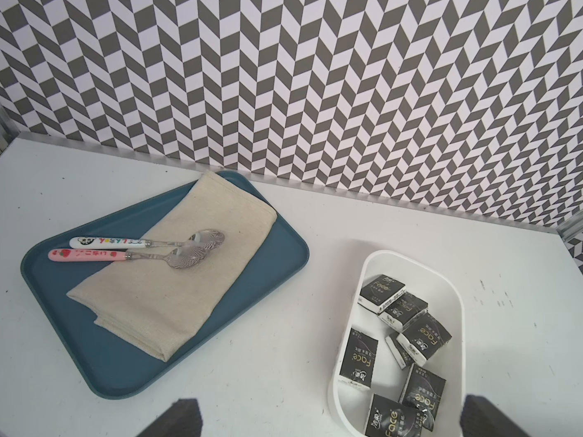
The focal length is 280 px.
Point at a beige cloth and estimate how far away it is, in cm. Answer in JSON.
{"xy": [172, 290], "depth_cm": 37.1}
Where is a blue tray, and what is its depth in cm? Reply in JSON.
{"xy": [275, 282], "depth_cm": 42.5}
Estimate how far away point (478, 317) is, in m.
0.500
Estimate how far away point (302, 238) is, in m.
0.467
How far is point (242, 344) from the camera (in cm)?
36.7
